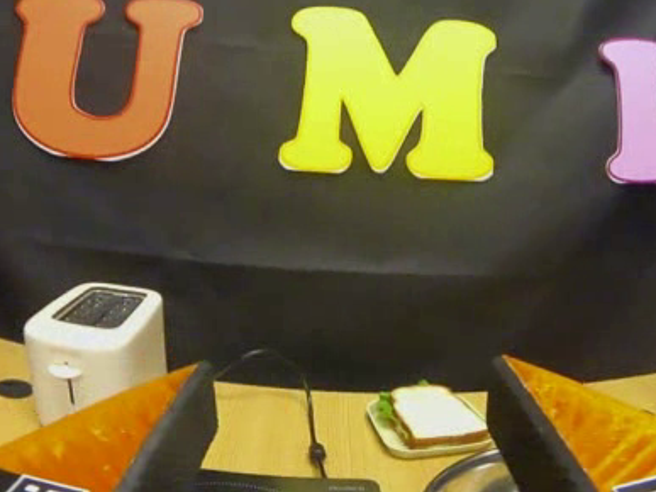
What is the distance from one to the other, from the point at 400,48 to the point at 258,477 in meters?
0.709

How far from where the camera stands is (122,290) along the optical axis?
675 millimetres

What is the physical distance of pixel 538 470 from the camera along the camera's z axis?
0.108m

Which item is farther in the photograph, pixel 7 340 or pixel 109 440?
pixel 7 340

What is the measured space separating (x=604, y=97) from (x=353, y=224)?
49.4 centimetres

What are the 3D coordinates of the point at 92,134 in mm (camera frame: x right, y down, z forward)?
(-361, -176, 754)

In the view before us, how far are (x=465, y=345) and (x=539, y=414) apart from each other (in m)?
0.778

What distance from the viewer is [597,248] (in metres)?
0.838

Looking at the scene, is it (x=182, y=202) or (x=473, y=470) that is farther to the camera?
(x=182, y=202)

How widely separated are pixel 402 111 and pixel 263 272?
35.3cm

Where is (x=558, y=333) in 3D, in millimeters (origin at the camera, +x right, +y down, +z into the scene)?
(383, 184, 856)

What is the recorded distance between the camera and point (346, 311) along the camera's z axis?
84.1cm

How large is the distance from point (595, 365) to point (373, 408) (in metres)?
0.434

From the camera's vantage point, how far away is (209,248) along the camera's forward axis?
2.641 ft

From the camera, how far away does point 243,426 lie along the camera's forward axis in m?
0.651

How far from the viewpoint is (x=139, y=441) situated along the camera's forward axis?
112mm

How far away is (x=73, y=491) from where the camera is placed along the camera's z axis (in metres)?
0.084

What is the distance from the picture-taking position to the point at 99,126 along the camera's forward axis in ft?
2.473

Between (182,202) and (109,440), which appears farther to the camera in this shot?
(182,202)

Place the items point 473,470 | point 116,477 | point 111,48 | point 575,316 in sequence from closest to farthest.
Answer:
point 116,477
point 473,470
point 111,48
point 575,316

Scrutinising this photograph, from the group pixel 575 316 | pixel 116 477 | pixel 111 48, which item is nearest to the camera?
pixel 116 477

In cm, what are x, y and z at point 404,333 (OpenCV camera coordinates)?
(11.9, 16.2, 85.7)

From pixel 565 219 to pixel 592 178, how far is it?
0.302ft
